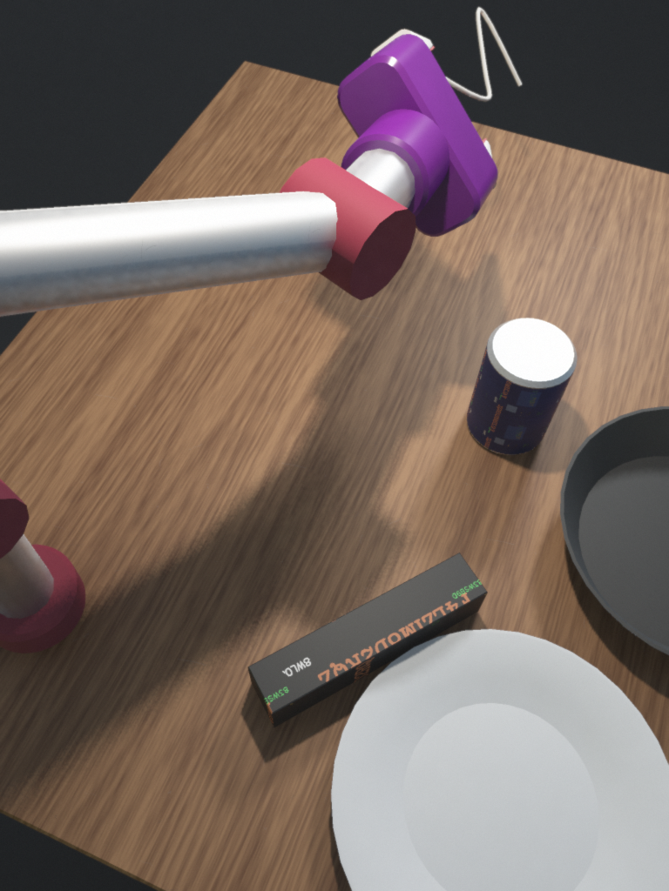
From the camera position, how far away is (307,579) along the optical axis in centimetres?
64.7

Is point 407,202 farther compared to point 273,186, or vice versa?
point 273,186

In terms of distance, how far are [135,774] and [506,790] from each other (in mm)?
266

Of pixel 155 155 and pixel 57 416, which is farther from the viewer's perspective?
pixel 155 155

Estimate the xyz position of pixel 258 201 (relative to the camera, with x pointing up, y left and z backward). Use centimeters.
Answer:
(13.3, 4.2, -42.6)

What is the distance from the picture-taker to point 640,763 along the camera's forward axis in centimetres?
56.0

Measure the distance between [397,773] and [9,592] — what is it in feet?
1.00

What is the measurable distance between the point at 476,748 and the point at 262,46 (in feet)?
7.67

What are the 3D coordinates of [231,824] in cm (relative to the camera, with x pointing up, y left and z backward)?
(-26.5, 7.2, -54.7)

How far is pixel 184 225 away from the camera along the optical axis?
394 millimetres

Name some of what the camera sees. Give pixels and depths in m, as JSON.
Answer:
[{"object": "box", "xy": [366, 639], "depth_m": 0.577}]

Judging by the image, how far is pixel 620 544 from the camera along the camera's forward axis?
667 millimetres

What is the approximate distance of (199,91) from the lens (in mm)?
2257

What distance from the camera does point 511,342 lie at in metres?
0.65

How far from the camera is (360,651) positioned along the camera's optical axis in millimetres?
572

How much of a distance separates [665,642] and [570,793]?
14.6 cm

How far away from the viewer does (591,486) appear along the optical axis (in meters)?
0.69

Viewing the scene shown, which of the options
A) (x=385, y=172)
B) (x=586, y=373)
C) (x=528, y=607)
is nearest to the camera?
(x=385, y=172)
